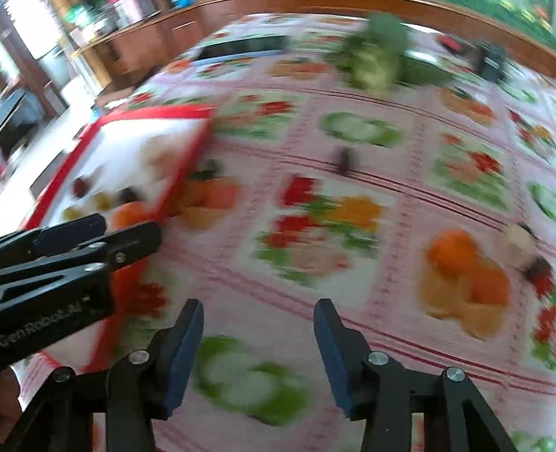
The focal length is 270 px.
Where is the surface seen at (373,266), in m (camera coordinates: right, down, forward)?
(0.069, 0.028, 0.184)

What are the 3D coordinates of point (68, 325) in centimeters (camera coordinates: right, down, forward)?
(-6.8, 3.2, 6.6)

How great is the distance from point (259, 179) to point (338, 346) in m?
0.181

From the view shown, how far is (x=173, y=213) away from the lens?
0.773 feet

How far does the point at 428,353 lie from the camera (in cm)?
14.6

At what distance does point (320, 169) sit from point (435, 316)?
0.504 ft

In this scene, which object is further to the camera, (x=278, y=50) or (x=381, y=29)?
(x=278, y=50)

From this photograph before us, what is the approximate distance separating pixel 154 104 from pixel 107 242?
1.096ft

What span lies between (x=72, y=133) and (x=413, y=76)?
9.344 feet

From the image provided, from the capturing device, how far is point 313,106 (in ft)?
0.946

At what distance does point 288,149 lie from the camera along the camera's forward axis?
0.257 m

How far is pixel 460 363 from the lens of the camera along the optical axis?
137 mm

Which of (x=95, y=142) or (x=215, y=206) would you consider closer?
(x=215, y=206)

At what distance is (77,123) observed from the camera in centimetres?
208.5

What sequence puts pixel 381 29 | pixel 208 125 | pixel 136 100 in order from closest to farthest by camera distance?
pixel 208 125 → pixel 381 29 → pixel 136 100

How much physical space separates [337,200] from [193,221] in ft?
0.405

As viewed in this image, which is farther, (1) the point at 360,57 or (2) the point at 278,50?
(2) the point at 278,50

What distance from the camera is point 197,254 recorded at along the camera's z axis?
211mm

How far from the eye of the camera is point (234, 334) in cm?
17.4

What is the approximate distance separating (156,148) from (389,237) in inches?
8.97

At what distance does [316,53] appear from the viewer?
368 mm

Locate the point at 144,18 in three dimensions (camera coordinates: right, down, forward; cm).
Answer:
(-69.4, -115.3, 104.0)

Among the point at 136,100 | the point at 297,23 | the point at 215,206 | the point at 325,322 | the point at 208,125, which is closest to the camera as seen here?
the point at 325,322
